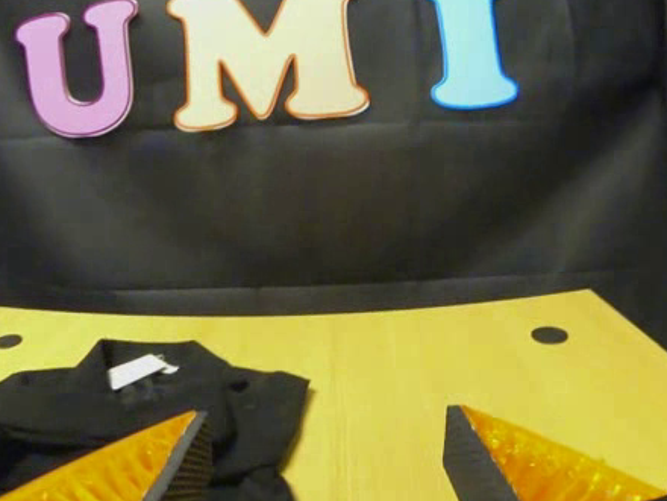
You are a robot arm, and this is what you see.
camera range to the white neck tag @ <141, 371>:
56.8 cm
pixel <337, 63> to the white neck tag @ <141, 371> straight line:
66.2 cm
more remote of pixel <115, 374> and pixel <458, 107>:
Pixel <458, 107>
